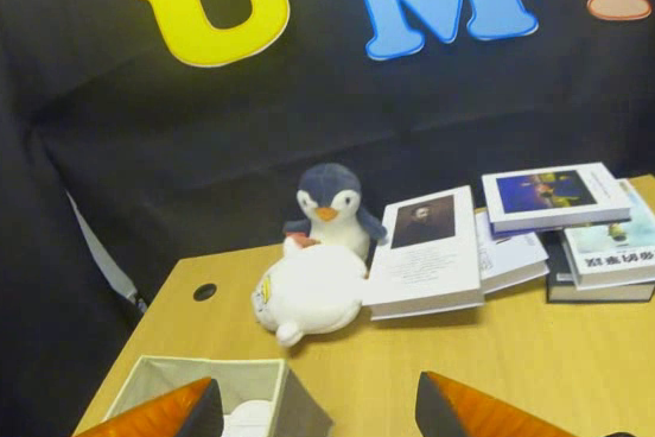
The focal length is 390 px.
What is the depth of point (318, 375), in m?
0.52
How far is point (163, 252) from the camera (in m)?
1.04
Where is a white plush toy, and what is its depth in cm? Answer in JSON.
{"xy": [309, 292], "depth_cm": 54.1}
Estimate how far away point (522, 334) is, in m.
0.45
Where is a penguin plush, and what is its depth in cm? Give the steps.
Location: (339, 225)
Edges: (297, 193), (379, 222)
Span in the image = √((379 − 297)² + (222 − 193)²) = 87 px
True span ≈ 14.5 cm
Depth = focal length × true span ÷ span in the image = 390 × 14.5 ÷ 87 = 65.0 cm
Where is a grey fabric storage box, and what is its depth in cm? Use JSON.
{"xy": [240, 375], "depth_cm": 37.9}
